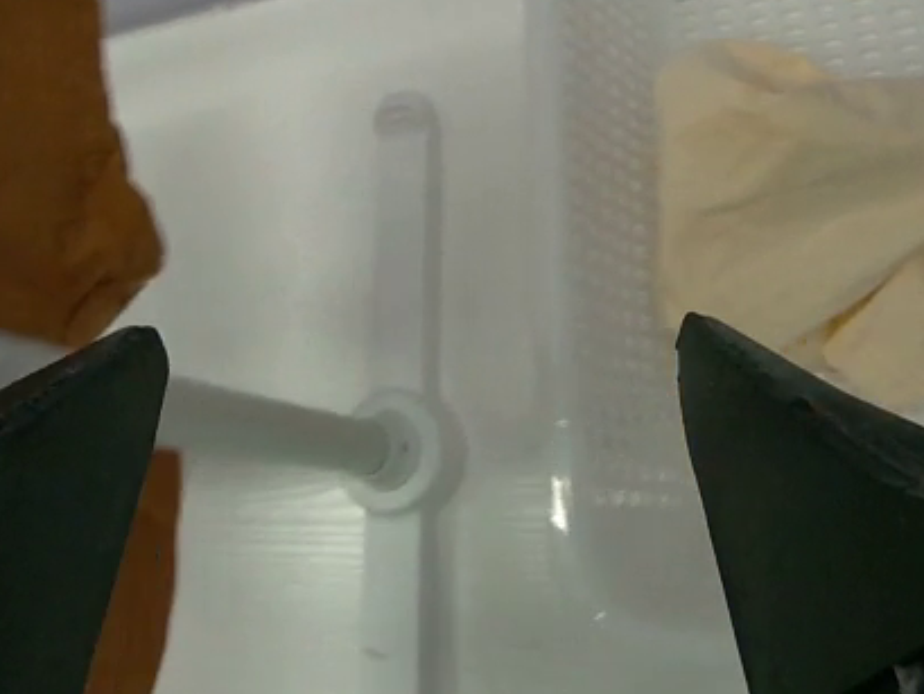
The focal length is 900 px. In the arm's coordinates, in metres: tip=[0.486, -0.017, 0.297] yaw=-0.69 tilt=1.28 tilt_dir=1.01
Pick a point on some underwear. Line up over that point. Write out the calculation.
Underwear: at (875, 220)
Where the gripper would land: (668, 481)
Gap right in the picture ≈ 0.090 m
Gap up in the picture ≈ 0.092 m
Picture right, in the arm's axes = (cos(yaw), sin(yaw)) = (cos(-0.69), sin(-0.69)) = (0.771, -0.637)
Picture up, in the arm's axes = (-sin(yaw), cos(yaw)) = (0.637, 0.771)
Move = gap right × picture right + gap up × picture up = 0.090 × (0.771, -0.637) + 0.092 × (0.637, 0.771) = (0.128, 0.014) m
Goal = tip + move = (0.486, -0.017) + (0.128, 0.014) = (0.614, -0.003) m
Distance to move = √(0.128² + 0.014²) = 0.129 m
Lined up to begin with (within 0.02 m)? 0.129 ≥ 0.02, so no
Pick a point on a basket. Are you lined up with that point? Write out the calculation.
Basket: at (604, 129)
Where the gripper would land: (668, 481)
Gap right in the picture ≈ -0.007 m
Gap up in the picture ≈ 0.138 m
Picture right, in the arm's axes = (cos(yaw), sin(yaw)) = (cos(-0.69), sin(-0.69)) = (0.771, -0.637)
Picture up, in the arm's axes = (-sin(yaw), cos(yaw)) = (0.637, 0.771)
Move = gap right × picture right + gap up × picture up = -0.007 × (0.771, -0.637) + 0.138 × (0.637, 0.771) = (0.083, 0.111) m
Goal = tip + move = (0.486, -0.017) + (0.083, 0.111) = (0.569, 0.094) m
Distance to move = √(0.083² + 0.111²) = 0.139 m
Lined up (within 0.02 m)? 0.139 ≥ 0.02, so no
